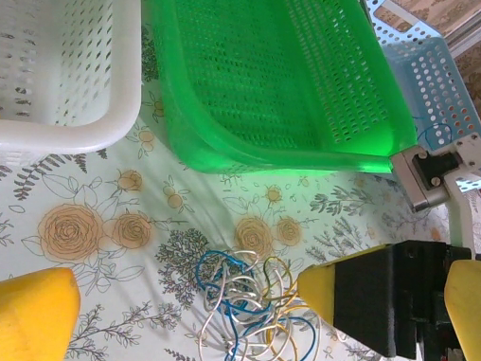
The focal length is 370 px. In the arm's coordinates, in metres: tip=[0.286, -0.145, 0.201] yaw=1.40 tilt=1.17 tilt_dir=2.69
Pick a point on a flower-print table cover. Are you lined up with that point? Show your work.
Flower-print table cover: pixel (121, 214)
Spot straight below the gripper: (92, 359)
Error right in the image ≈ -0.003 m
Error up in the image ≈ 0.093 m
Image right, in the arm's axes = (cos(yaw), sin(yaw)) = (cos(1.40), sin(1.40)) = (0.170, 0.985)
Image up, in the arm's axes = (-sin(yaw), cos(yaw)) = (-0.985, 0.170)
Move = error right × image right + error up × image up = -0.003 × (0.170, 0.985) + 0.093 × (-0.985, 0.170) = (-0.092, 0.013) m
New position = tip + move = (0.286, -0.145) + (-0.092, 0.013) = (0.194, -0.132) m
Distance to move = √((-0.092)² + 0.013²) = 0.093 m
Lined up (within 0.02 m)? 0.093 ≥ 0.02, so no
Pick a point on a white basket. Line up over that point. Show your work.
White basket: pixel (45, 17)
Spot straight below the gripper: (92, 359)
Error right in the image ≈ -0.103 m
Error up in the image ≈ 0.243 m
Image right, in the arm's axes = (cos(yaw), sin(yaw)) = (cos(1.40), sin(1.40)) = (0.170, 0.985)
Image up, in the arm's axes = (-sin(yaw), cos(yaw)) = (-0.985, 0.170)
Move = error right × image right + error up × image up = -0.103 × (0.170, 0.985) + 0.243 × (-0.985, 0.170) = (-0.257, -0.060) m
New position = tip + move = (0.286, -0.145) + (-0.257, -0.060) = (0.029, -0.205) m
Distance to move = √((-0.257)² + (-0.060)²) = 0.264 m
Lined up already (within 0.02 m)? 0.264 ≥ 0.02, so no
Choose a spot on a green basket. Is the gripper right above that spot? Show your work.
Green basket: pixel (276, 79)
Spot straight below the gripper: (92, 359)
Error right in the image ≈ 0.137 m
Error up in the image ≈ 0.302 m
Image right, in the arm's axes = (cos(yaw), sin(yaw)) = (cos(1.40), sin(1.40)) = (0.170, 0.985)
Image up, in the arm's axes = (-sin(yaw), cos(yaw)) = (-0.985, 0.170)
Move = error right × image right + error up × image up = 0.137 × (0.170, 0.985) + 0.302 × (-0.985, 0.170) = (-0.274, 0.186) m
New position = tip + move = (0.286, -0.145) + (-0.274, 0.186) = (0.012, 0.041) m
Distance to move = √((-0.274)² + 0.186²) = 0.331 m
Lined up (within 0.02 m)? 0.331 ≥ 0.02, so no
